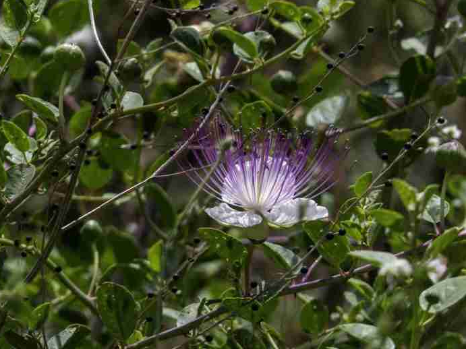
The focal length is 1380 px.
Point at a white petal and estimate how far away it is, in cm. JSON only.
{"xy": [296, 212], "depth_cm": 51.0}
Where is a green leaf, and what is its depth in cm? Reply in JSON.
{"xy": [117, 309], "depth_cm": 49.4}
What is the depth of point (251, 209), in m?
0.524
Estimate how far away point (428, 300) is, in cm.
46.6
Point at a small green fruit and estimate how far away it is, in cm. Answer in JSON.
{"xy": [69, 56], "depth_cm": 51.0}
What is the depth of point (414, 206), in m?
0.452
